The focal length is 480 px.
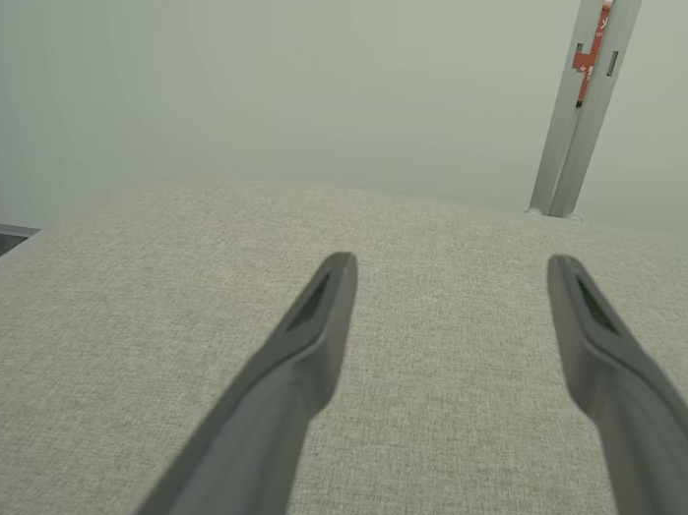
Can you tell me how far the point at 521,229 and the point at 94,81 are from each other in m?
0.689

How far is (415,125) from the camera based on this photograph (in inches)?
28.45

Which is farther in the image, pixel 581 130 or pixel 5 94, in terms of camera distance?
pixel 5 94

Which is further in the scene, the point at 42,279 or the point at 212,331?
the point at 42,279

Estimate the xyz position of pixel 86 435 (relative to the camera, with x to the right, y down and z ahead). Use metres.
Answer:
(-0.115, 0.081, 0.241)

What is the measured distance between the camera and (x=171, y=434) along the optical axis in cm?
24.0

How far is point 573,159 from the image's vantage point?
0.701 metres

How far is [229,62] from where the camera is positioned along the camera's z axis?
2.400 feet

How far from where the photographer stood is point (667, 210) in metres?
0.709

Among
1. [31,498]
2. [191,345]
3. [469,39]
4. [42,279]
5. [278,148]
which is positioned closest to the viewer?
[31,498]

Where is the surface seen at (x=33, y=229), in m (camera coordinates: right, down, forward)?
(-0.541, -0.051, 0.951)

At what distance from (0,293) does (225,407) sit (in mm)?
331

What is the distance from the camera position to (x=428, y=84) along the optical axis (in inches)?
27.09

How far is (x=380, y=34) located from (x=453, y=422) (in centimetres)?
58.5

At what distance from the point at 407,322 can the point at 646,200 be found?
0.624 m

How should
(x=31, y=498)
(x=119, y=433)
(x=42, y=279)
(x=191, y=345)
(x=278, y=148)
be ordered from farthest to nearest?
(x=278, y=148)
(x=42, y=279)
(x=191, y=345)
(x=119, y=433)
(x=31, y=498)

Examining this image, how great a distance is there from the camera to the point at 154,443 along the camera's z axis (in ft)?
0.775

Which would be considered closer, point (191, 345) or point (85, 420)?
point (85, 420)

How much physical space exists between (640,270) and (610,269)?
0.092 ft

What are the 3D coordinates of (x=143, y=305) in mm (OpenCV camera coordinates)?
(-120, 29, 320)

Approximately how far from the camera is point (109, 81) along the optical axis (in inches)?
30.76

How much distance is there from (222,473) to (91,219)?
0.404 metres

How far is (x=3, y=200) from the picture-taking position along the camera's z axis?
93.1 cm
